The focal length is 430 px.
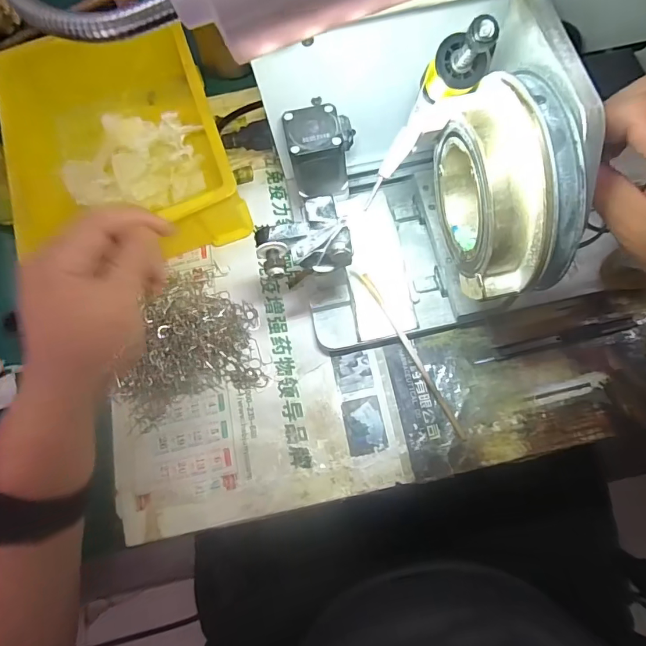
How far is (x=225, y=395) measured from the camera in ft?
1.237

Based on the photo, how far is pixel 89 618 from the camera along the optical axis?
0.968 m

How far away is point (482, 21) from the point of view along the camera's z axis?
191mm

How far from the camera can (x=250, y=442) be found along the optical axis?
362mm

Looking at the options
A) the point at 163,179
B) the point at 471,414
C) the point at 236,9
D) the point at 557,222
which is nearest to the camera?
the point at 236,9

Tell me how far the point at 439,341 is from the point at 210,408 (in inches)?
8.05

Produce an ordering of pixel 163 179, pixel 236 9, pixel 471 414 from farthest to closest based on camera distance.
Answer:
pixel 163 179 → pixel 471 414 → pixel 236 9

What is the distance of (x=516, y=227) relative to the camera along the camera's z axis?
8.35 inches

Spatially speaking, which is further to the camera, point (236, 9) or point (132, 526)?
point (132, 526)

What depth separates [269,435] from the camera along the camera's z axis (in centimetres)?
36.2

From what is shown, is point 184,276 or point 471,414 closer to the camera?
point 471,414

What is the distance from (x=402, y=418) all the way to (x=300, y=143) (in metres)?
0.229

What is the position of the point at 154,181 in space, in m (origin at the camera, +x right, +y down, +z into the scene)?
(-0.155, -0.131, 0.413)

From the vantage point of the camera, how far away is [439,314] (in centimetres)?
36.1

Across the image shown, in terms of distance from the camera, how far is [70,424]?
0.975 feet

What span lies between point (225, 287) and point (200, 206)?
0.083 meters

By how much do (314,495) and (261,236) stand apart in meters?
0.205

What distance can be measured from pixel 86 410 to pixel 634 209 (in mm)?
357

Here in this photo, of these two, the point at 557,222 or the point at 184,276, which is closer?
the point at 557,222

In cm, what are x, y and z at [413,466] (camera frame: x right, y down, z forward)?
(7.3, 11.5, 34.3)

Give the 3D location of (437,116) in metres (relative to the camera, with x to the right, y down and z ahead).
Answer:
(0.065, -0.116, 0.240)

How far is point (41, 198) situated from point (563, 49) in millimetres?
413

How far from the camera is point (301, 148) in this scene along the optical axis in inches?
12.55
